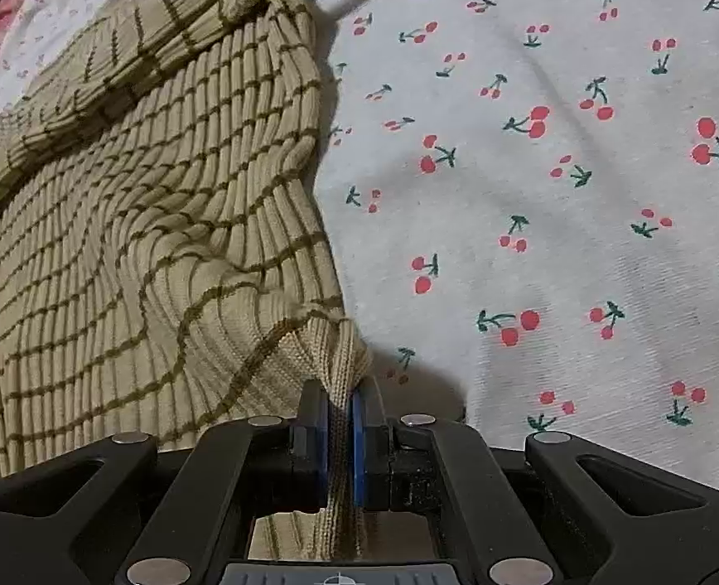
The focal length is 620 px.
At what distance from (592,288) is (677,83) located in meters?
0.072

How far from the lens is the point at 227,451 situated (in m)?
0.086

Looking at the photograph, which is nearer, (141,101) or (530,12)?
(530,12)

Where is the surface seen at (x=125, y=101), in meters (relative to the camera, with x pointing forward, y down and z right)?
(0.373, -0.124, -0.154)

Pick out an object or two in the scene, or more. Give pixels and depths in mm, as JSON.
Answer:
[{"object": "sheet", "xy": [673, 128], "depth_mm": 167}]

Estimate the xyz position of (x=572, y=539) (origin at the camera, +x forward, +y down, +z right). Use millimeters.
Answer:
(71, 32, 27)

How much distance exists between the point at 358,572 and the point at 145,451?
40 millimetres

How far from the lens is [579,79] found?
0.194 metres

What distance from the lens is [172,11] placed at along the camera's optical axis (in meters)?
0.349

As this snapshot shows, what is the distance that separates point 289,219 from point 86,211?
6.30 inches

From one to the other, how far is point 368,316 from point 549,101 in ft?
0.318

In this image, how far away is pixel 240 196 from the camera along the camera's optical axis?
0.878ft

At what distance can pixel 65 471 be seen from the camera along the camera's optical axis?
0.076 m

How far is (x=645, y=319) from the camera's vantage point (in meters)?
0.158

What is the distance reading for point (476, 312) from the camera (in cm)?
19.2

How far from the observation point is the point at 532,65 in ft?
0.683

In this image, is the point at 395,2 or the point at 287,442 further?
the point at 395,2

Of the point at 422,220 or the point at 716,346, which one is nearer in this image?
the point at 716,346
